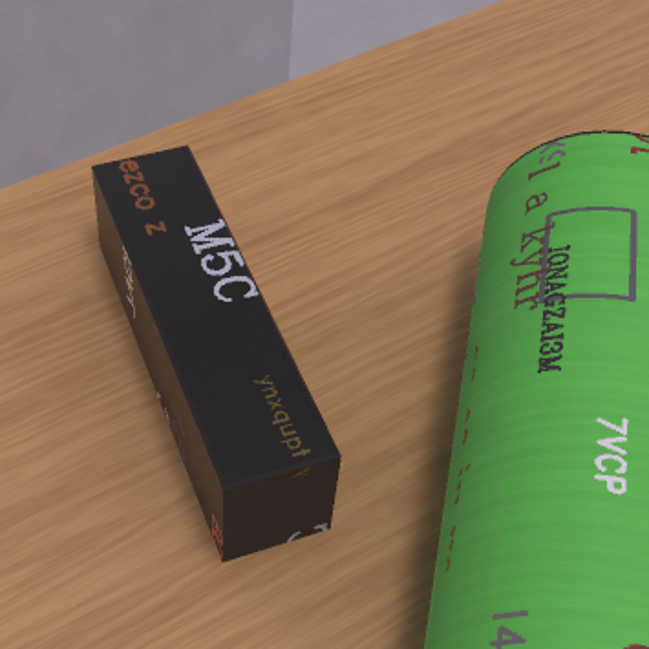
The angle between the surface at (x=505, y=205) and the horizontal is 64°.
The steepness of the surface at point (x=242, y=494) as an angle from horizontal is 89°.
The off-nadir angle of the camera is 41°.
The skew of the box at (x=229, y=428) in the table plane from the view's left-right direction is 68°.
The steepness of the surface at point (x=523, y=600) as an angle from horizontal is 32°.
